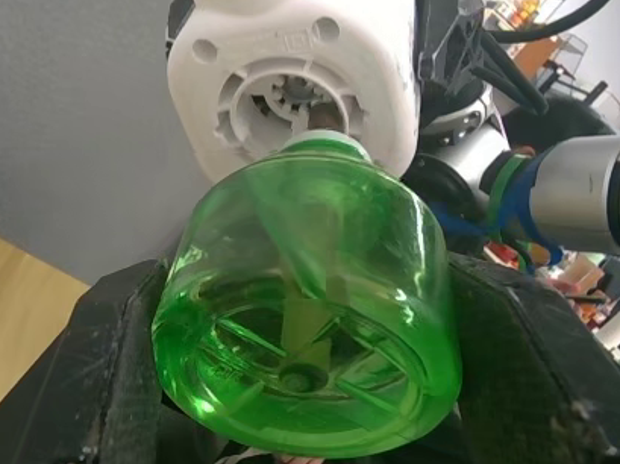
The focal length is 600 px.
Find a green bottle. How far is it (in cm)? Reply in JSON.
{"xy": [305, 332], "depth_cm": 8.2}
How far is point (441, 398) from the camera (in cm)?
8.3
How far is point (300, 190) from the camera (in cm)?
9.0
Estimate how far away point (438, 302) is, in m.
0.082
